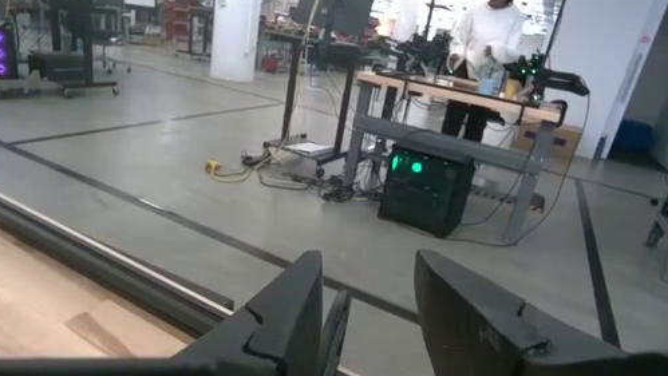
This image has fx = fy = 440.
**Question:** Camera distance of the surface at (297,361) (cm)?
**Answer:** 7.3 centimeters.

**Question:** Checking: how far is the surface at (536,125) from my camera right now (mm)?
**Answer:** 2663 millimeters.

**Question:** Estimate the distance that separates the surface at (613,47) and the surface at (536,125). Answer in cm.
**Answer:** 373.6 centimeters.

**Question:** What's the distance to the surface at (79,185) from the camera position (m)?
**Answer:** 2.487 meters.

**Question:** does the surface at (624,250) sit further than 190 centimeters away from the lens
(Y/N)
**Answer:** Y.

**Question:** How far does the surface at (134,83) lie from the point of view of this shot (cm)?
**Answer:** 510.8 centimeters.

